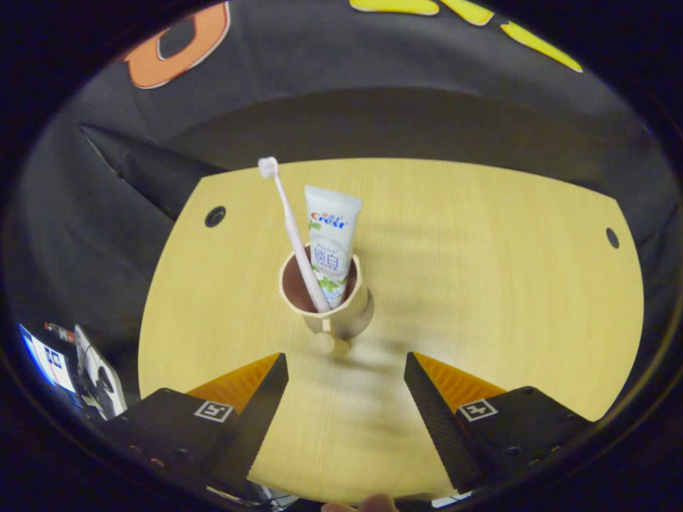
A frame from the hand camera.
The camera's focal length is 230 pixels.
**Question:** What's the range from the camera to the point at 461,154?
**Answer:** 36.2 cm

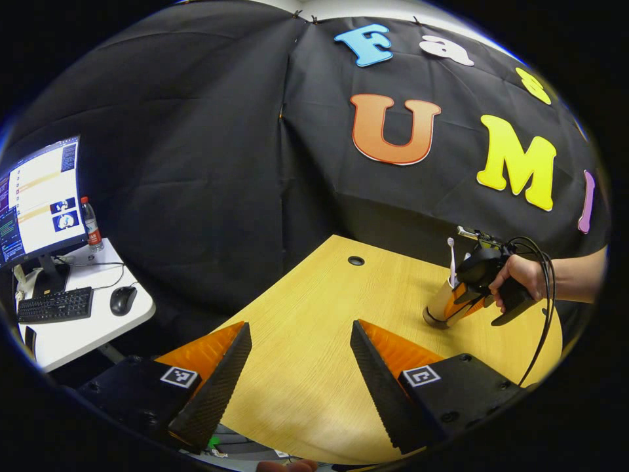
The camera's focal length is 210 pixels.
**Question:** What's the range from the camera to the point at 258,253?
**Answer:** 90.3 cm

